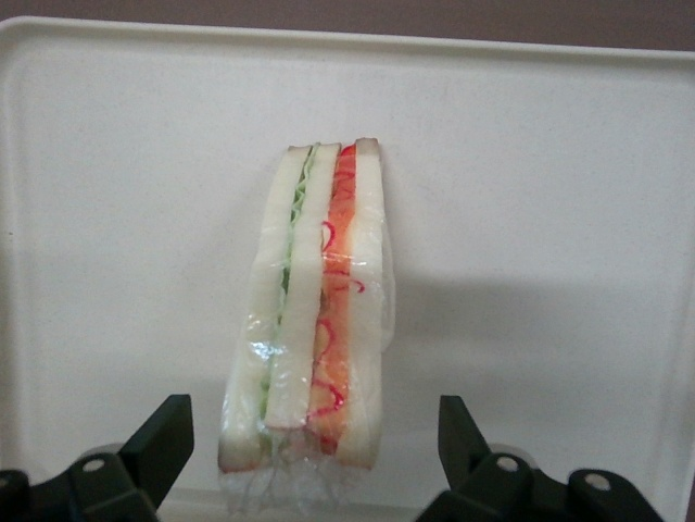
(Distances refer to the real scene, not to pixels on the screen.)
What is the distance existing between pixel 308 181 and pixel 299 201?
14 millimetres

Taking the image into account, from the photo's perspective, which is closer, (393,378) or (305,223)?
(305,223)

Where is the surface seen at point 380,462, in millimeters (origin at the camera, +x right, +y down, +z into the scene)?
(17, 110, 236)

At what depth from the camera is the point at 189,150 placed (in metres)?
0.216

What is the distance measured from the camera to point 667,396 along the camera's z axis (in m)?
0.224

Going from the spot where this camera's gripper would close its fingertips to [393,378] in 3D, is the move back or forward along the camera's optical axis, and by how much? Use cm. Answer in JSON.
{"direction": "forward", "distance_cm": 6.5}

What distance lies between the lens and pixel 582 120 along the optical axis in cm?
20.6

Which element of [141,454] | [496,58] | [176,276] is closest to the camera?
[141,454]

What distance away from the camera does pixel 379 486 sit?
0.239 m

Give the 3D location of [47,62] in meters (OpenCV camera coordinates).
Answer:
(-0.153, -0.103, 0.212)

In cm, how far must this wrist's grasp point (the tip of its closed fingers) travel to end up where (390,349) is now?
7.1

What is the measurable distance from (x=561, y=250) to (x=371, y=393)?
5.47 inches

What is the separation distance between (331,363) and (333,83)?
0.466 feet

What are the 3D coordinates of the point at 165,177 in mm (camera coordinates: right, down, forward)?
(-96, -46, 219)

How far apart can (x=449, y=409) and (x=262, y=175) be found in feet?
0.478

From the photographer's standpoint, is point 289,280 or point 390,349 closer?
point 289,280

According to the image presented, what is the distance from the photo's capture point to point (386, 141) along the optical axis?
0.212 meters

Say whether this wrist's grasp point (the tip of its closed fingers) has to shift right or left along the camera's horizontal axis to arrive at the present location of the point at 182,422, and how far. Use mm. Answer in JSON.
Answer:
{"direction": "left", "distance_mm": 44}

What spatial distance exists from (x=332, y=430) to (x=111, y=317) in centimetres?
16.5

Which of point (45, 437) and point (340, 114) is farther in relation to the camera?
point (45, 437)

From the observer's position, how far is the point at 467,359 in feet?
0.739

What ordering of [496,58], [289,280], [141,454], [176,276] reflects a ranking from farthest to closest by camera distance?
[176,276]
[496,58]
[289,280]
[141,454]

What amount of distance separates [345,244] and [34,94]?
185mm

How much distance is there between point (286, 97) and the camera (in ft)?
0.690

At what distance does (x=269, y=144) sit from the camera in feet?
0.702

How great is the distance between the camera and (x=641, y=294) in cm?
21.7

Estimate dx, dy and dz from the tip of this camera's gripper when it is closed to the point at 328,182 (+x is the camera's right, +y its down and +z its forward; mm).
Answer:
(2, -90, 26)
